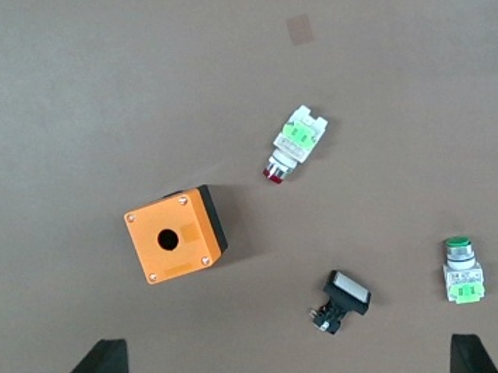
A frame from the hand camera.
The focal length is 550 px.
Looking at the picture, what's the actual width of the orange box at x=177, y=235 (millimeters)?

89 millimeters

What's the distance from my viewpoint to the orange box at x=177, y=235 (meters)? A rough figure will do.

0.54 meters

